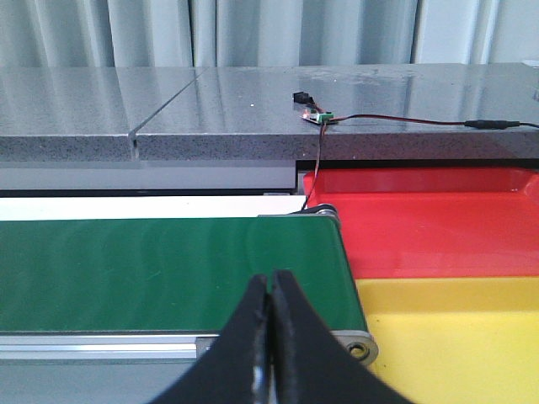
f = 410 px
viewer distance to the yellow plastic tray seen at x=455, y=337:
34.7 centimetres
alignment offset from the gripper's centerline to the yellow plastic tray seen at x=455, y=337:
right: 15.2 centimetres, down: 16.4 centimetres
